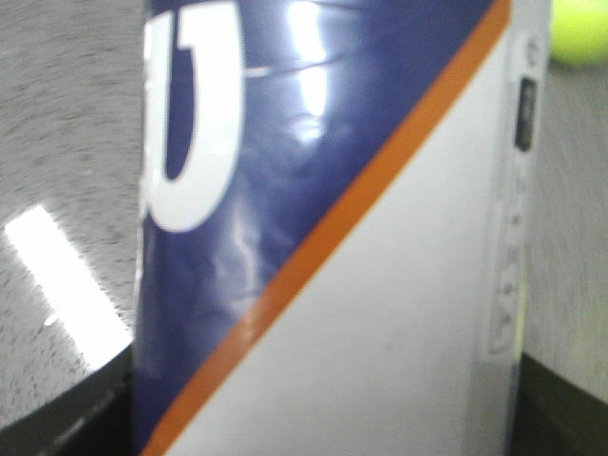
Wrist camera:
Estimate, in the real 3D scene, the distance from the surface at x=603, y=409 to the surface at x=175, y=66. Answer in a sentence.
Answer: It's about 75 millimetres.
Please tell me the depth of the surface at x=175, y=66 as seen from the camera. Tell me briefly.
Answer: 60 millimetres.
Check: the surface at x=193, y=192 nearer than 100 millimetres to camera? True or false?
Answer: true
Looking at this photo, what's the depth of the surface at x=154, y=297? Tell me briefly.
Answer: Around 65 millimetres.
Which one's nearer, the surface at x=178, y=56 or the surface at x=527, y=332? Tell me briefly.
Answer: The surface at x=178, y=56, I think.
